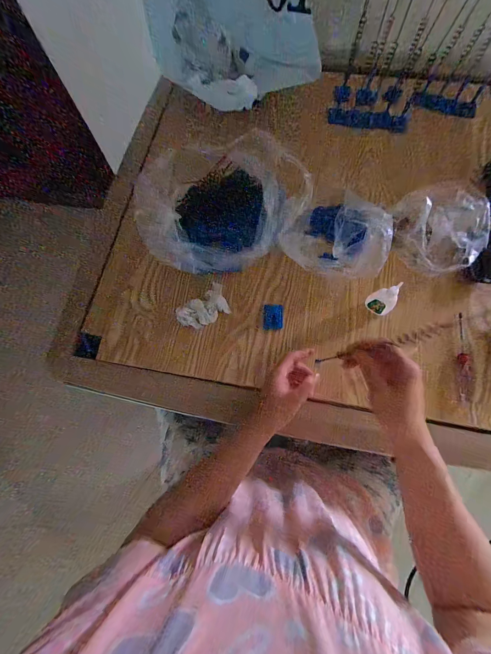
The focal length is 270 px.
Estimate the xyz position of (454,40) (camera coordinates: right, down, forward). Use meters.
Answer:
(0.432, -0.595, 0.568)

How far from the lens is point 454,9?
21.23 inches

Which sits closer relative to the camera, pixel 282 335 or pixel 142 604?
pixel 142 604

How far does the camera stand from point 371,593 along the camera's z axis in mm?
260

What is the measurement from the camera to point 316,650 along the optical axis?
0.21 m

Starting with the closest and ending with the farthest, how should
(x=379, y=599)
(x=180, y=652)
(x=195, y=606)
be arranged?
(x=180, y=652)
(x=195, y=606)
(x=379, y=599)

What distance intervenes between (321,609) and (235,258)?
467mm

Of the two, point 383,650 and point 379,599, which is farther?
point 379,599

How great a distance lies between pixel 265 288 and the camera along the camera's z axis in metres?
0.51

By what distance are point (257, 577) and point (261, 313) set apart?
1.147ft

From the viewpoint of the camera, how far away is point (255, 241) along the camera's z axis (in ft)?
1.70

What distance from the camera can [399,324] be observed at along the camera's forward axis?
0.49 metres

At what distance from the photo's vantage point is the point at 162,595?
0.804 ft

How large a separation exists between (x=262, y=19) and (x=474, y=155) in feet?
1.91

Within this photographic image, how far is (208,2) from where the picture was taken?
0.55 metres

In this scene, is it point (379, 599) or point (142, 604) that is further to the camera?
point (379, 599)

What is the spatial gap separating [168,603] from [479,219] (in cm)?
69.5

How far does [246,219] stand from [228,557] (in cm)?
48.8

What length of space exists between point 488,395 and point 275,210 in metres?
0.48

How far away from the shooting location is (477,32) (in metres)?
0.55

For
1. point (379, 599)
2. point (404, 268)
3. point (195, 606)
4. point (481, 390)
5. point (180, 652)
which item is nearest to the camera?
point (180, 652)

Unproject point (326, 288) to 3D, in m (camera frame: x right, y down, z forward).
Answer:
(0.149, -0.071, 0.504)

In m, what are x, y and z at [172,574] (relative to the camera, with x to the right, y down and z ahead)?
(-0.072, 0.243, 0.269)
